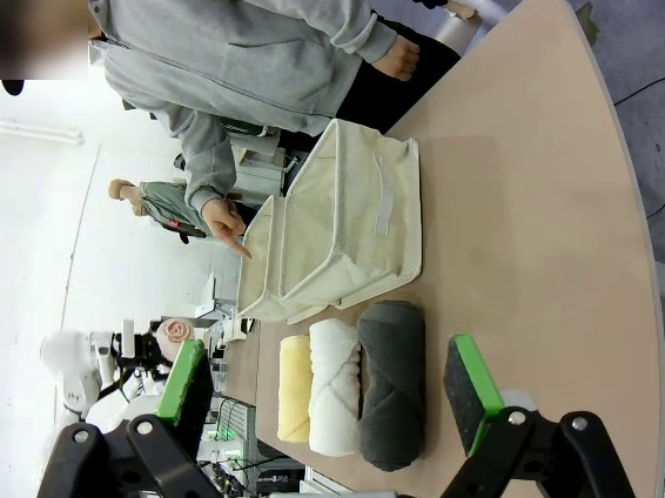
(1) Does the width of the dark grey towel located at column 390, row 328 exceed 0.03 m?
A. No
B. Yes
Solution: B
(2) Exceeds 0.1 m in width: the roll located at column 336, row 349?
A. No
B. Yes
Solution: A
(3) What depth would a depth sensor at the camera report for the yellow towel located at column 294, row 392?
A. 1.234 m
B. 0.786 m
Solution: B
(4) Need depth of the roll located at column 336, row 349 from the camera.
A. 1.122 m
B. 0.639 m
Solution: B
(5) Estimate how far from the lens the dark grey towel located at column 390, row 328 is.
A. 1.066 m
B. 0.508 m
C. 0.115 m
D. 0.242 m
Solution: B
